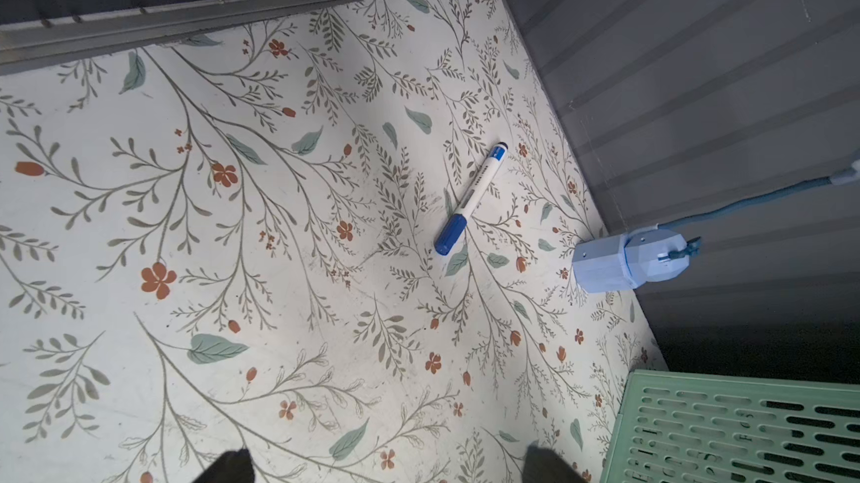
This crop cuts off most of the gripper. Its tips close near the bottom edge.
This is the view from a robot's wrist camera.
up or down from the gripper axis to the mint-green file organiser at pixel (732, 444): down
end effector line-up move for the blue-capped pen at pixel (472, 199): right by 8 centimetres, up by 1 centimetre
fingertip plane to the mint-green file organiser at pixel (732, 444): 15 centimetres
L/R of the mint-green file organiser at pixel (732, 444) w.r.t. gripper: right
